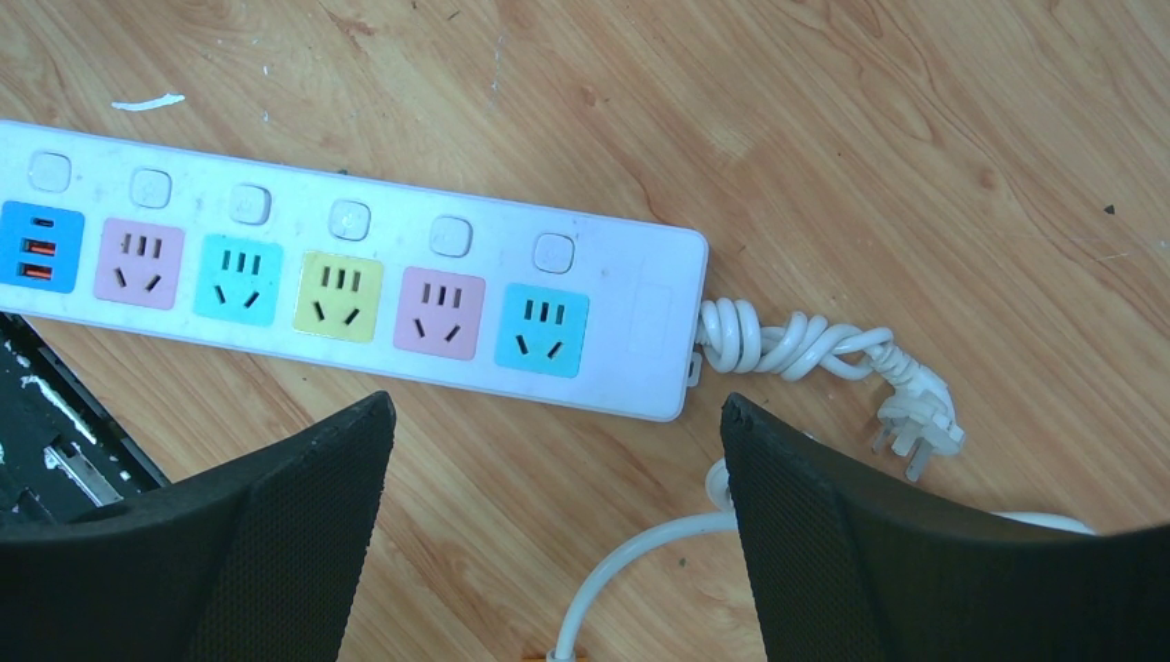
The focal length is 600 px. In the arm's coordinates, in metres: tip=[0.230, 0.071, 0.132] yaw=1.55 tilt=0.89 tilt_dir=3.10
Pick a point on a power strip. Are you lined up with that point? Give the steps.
Power strip: pixel (484, 295)
Where the gripper would land, going straight down: (561, 380)
Offset right in the picture ≈ -0.031 m
Offset up in the picture ≈ 0.033 m
Picture right, in the arm's axes = (cos(yaw), sin(yaw)) = (cos(1.55), sin(1.55)) = (0.021, 1.000)
Picture up, in the arm's axes = (-sin(yaw), cos(yaw)) = (-1.000, 0.021)
Move = offset right × picture right + offset up × picture up = -0.031 × (0.021, 1.000) + 0.033 × (-1.000, 0.021) = (-0.034, -0.030) m
Goal = tip + move = (0.230, 0.071) + (-0.034, -0.030) = (0.196, 0.041) m
Distance to move = √((-0.034)² + (-0.030)²) = 0.045 m
Lined up (within 0.02 m)? 0.045 ≥ 0.02, so no
